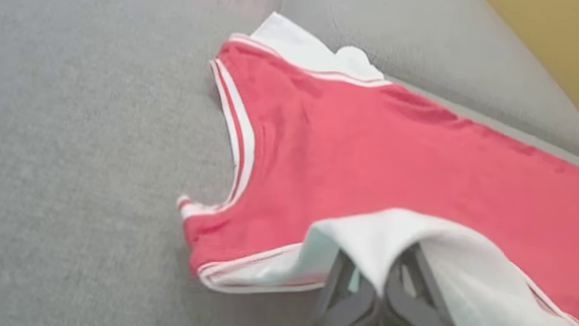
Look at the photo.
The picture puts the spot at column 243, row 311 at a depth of 0.223 m.
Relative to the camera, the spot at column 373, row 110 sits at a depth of 0.398 m.
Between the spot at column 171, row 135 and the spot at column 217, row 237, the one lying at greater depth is the spot at column 171, row 135.
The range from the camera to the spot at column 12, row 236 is 0.217 m.
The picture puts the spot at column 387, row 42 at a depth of 0.705 m.
